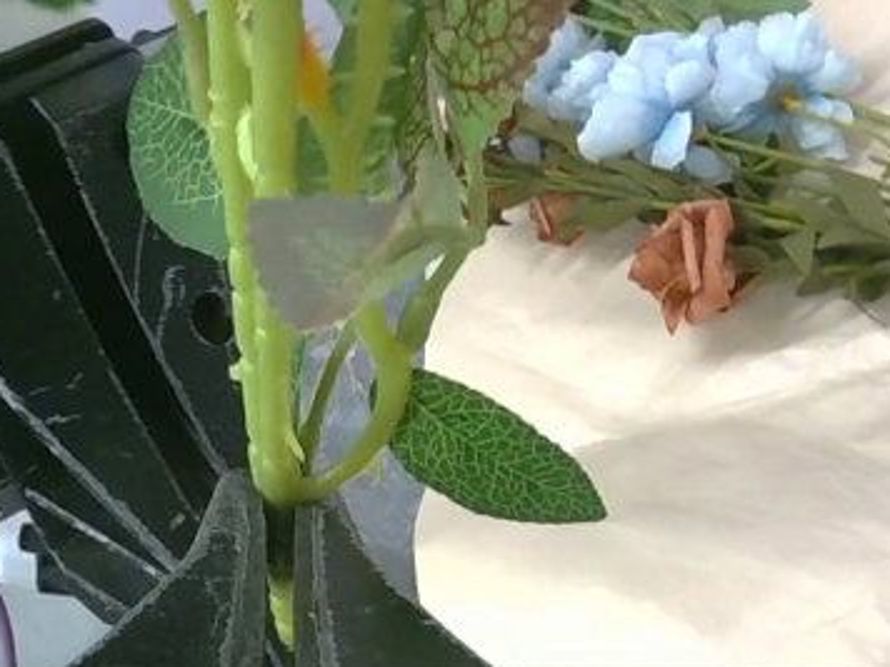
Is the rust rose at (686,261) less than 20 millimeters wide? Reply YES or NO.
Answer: NO.
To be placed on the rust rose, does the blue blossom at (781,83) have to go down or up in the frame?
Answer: Down.
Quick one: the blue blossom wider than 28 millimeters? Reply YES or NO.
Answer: YES.
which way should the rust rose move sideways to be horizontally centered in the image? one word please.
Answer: Left.
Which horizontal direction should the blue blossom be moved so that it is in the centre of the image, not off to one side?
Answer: Left.
